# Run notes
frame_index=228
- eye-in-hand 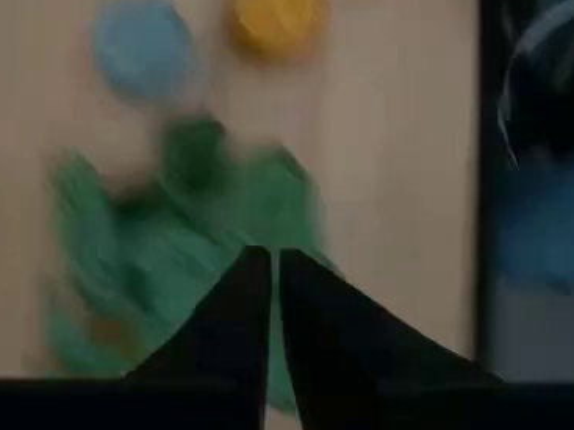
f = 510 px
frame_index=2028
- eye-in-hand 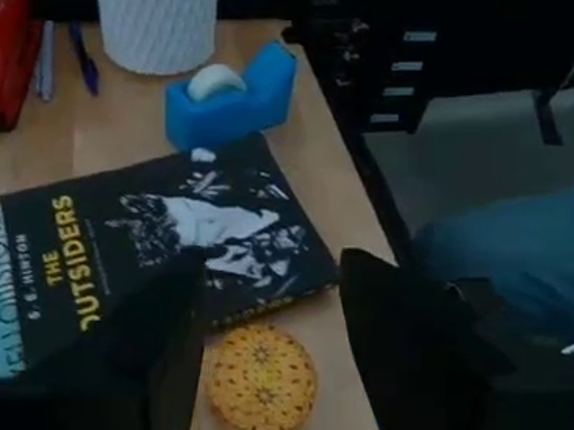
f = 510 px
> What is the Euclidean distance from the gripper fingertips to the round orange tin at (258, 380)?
Looks like 189 mm.
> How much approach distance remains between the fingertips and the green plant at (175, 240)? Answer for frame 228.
About 207 mm.
